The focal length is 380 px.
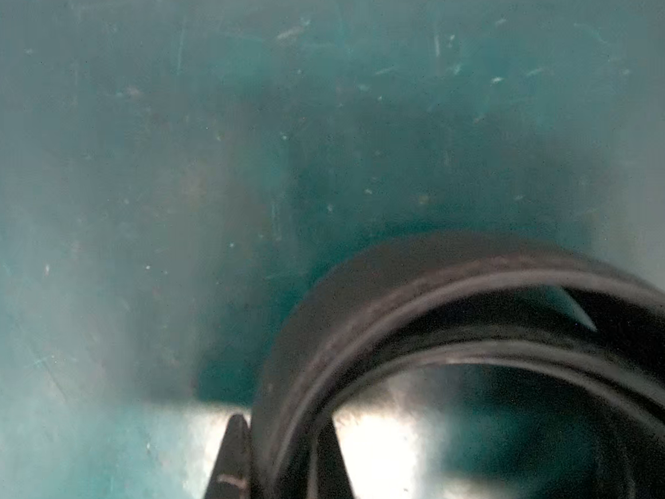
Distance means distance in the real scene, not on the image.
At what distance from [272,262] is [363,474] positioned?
56 mm

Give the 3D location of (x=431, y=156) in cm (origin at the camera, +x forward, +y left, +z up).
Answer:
(9.4, -2.2, 2.0)

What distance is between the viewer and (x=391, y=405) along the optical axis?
0.10 m

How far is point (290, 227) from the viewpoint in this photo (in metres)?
0.09

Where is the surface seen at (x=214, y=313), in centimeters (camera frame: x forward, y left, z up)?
(9.6, 3.1, -1.5)

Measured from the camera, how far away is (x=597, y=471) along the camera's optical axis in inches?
4.49

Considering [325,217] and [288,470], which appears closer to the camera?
[288,470]

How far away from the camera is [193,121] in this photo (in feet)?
0.29

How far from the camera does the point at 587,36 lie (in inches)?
3.64

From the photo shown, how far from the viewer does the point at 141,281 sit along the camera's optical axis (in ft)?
0.30

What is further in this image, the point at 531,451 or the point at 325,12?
the point at 531,451

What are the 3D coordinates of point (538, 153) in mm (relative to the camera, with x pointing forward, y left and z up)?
(96, -45, 20)

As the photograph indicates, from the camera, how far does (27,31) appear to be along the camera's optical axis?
0.08 m

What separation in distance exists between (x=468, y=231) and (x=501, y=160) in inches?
0.67

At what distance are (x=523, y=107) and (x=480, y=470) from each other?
84 mm

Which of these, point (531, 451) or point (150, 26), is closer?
point (150, 26)

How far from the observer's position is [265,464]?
0.07 meters

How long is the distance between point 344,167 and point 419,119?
0.76 inches

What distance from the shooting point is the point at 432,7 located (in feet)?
0.29

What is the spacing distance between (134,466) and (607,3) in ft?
0.51

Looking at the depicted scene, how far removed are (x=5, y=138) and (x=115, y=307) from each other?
50 mm
